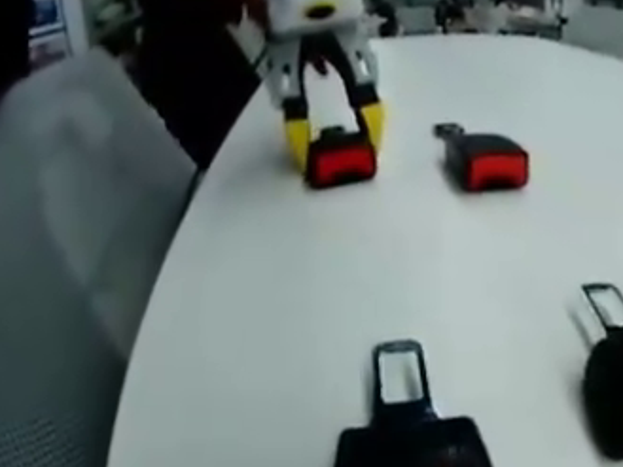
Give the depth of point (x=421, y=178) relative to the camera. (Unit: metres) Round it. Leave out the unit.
0.31
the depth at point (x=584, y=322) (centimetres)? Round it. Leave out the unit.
16
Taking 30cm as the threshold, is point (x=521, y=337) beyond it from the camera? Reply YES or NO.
NO
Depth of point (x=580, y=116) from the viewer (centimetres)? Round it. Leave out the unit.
43
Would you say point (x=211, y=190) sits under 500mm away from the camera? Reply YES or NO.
YES
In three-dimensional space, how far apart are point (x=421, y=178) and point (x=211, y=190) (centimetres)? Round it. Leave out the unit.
20
